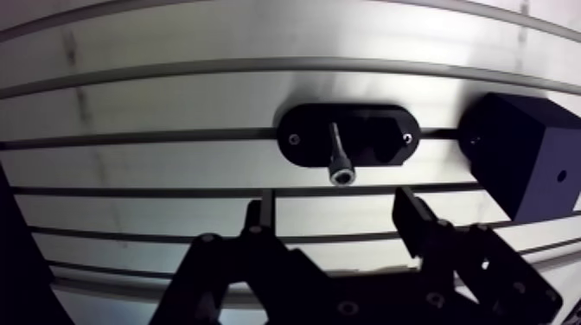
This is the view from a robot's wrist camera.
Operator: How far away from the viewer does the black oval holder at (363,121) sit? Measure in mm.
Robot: 219 mm.
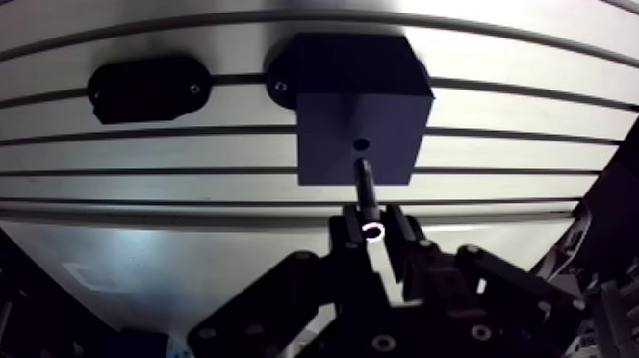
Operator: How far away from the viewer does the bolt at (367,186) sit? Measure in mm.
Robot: 189 mm.
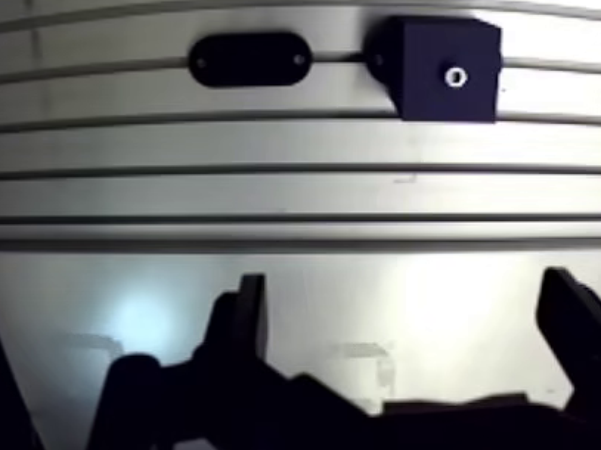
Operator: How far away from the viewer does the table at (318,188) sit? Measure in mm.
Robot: 518 mm.
